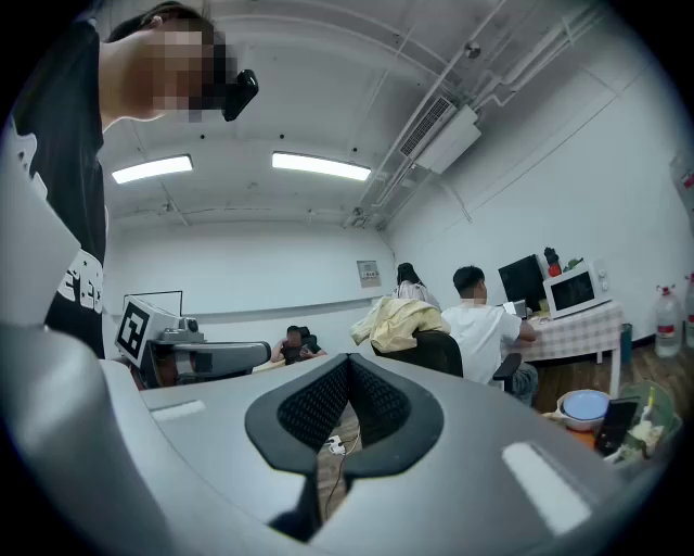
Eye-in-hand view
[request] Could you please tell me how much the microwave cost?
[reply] I'm sorry, but the photo doesn't show what the microwave cost.
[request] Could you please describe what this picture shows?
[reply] This is a fisheye view over a gripper in a white-walled room, with a person in a black top close by on the left and other people further back, near furniture and a table holding a white microwave.
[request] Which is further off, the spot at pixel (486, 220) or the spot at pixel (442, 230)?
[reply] the spot at pixel (442, 230)
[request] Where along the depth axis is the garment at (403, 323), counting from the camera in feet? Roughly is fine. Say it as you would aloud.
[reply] two feet
